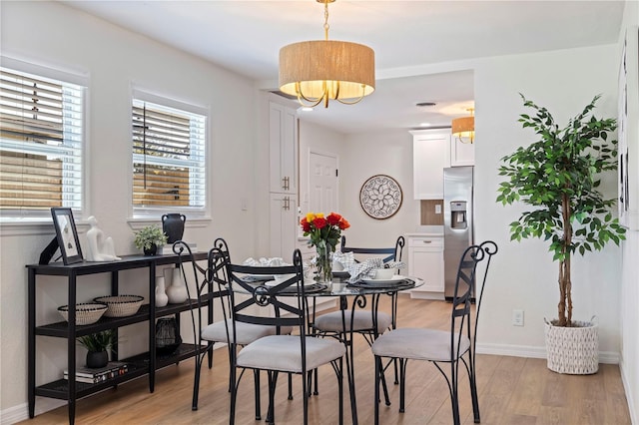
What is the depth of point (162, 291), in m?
4.047
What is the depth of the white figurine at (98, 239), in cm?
354.5
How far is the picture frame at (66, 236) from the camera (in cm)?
335.5
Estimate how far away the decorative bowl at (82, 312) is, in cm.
337.9
